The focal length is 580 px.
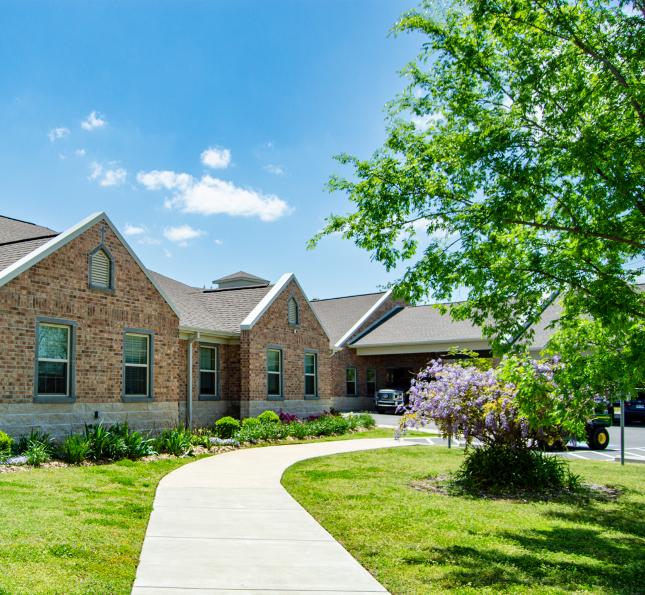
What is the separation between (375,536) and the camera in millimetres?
6699

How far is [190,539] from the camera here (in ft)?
20.5

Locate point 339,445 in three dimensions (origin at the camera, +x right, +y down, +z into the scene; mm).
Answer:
(483, 4277, 16812)

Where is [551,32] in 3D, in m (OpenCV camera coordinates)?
(2.50, -2.89, 6.34)

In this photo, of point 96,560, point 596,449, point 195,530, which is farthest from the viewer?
point 596,449

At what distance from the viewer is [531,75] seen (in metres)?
6.42

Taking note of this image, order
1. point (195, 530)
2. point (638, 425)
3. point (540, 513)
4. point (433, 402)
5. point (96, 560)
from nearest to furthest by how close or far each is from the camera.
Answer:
point (96, 560) → point (195, 530) → point (540, 513) → point (433, 402) → point (638, 425)

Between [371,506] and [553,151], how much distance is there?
5345mm

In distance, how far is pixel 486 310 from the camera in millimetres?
7156

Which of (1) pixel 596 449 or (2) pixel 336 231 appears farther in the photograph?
(1) pixel 596 449

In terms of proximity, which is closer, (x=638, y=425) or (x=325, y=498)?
(x=325, y=498)

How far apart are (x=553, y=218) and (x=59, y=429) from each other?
10.8m

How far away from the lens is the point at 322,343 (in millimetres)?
23625

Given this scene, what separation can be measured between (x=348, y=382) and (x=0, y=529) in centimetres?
2791

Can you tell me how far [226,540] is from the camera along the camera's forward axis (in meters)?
6.33

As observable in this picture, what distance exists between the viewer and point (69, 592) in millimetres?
4363

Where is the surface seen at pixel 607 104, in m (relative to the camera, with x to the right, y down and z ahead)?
(3.08, -2.08, 6.27)

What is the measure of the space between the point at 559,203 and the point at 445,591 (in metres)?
4.34

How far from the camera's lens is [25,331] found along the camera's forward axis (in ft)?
39.7

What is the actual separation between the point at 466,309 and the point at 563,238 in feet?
4.79

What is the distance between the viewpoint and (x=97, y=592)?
14.6 ft

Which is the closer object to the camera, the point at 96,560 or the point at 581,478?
the point at 96,560

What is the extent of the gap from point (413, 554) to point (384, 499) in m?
2.88
